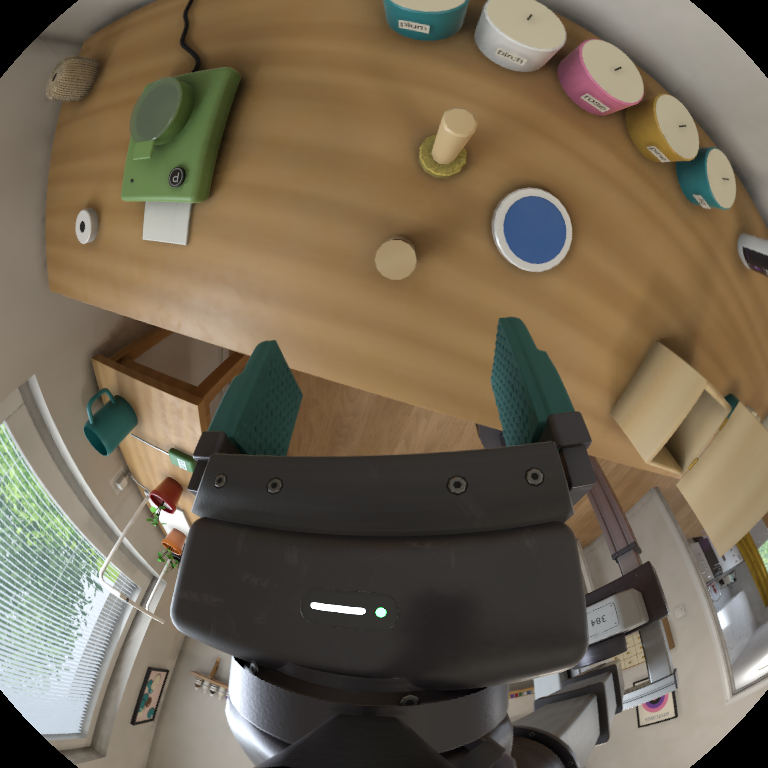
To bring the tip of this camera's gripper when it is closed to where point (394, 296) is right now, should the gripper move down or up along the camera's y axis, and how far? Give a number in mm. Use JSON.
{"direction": "up", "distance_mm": 73}

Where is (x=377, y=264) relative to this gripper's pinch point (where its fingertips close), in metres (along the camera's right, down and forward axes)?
(-0.007, -0.081, 0.084)

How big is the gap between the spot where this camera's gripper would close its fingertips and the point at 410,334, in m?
0.17

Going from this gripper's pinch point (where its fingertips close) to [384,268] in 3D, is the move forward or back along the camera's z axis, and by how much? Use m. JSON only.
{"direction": "forward", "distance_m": 0.085}

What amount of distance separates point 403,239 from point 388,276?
0.05 m

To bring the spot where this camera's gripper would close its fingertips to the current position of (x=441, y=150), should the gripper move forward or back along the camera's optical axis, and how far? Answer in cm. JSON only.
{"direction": "forward", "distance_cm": 2.3}

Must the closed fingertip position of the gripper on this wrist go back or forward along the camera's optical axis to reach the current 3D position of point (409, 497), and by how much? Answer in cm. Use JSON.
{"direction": "back", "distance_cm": 7.1}

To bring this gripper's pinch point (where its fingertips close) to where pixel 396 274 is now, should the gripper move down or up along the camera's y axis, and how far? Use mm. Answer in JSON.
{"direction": "up", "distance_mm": 74}

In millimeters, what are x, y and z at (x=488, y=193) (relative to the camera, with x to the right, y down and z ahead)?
(93, -169, 214)

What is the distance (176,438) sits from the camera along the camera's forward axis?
57.3 centimetres

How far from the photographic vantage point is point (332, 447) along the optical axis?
1.61 m

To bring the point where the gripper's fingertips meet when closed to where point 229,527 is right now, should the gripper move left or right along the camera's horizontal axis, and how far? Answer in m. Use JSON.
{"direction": "left", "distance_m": 0.039}

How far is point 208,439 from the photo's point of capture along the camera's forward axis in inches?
3.41

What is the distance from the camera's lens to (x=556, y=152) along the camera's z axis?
7.10 inches

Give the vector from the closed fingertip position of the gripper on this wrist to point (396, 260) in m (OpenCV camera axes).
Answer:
(0.008, -0.084, 0.081)

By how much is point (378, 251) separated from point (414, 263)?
0.095 feet

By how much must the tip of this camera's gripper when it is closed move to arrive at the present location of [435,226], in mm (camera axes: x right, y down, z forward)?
(44, -130, 105)

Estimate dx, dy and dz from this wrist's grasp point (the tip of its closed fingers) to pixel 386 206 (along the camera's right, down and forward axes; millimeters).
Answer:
(0, -147, 99)

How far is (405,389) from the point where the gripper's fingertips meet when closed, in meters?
0.20
